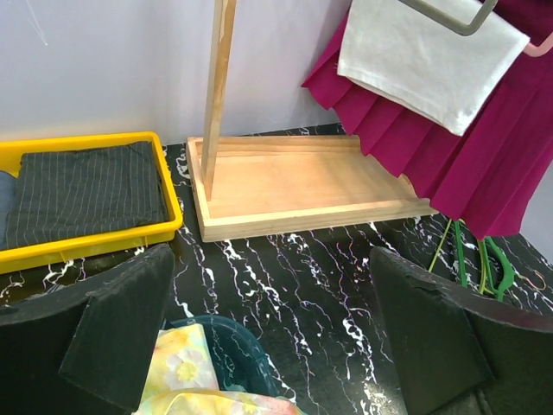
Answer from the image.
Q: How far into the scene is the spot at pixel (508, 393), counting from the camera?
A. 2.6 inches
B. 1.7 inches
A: A.
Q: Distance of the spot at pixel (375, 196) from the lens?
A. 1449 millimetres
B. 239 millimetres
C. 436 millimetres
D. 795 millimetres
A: D.
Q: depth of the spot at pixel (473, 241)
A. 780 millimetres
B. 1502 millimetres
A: A.
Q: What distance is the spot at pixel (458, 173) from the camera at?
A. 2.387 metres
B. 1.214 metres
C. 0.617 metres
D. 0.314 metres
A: C.
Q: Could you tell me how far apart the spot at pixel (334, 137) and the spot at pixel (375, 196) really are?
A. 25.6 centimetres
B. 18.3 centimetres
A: B.
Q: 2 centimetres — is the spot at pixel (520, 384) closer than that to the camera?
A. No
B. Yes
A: A.
